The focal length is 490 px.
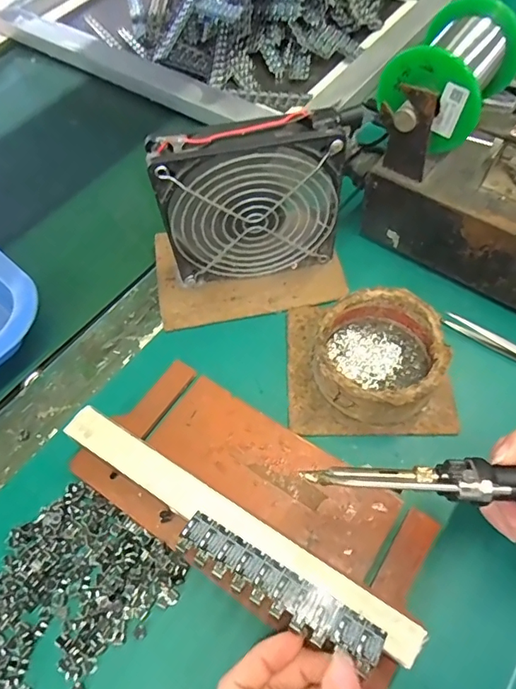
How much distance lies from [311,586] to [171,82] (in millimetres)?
485

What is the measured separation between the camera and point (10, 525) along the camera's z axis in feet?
0.994

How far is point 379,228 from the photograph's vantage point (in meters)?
0.387

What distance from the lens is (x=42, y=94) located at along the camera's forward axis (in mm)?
564

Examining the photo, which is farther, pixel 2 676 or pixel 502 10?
pixel 502 10

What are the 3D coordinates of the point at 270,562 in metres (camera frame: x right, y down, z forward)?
(0.006, 0.111, 0.249)

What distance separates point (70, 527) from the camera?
0.297 m

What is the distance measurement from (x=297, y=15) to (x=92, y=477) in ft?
1.641

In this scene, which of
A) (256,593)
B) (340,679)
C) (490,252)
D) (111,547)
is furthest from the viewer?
(490,252)

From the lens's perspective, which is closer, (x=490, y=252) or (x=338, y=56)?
(x=490, y=252)

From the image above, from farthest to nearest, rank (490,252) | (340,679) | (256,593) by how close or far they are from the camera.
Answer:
1. (490,252)
2. (256,593)
3. (340,679)

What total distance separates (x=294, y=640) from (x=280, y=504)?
0.079 meters

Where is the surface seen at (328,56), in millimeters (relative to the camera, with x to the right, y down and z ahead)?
(75, -308, 526)

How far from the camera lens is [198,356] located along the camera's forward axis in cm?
35.4

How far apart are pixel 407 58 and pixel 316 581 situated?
0.307 metres

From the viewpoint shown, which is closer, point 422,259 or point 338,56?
point 422,259

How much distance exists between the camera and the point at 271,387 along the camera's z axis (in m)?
0.341

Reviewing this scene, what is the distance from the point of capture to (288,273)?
0.387m

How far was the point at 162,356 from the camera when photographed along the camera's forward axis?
358 mm

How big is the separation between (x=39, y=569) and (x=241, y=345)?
188mm

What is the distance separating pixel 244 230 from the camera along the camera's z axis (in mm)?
342

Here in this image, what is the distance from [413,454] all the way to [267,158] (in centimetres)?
20.5

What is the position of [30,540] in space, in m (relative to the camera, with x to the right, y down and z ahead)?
(-0.136, 0.117, 0.294)
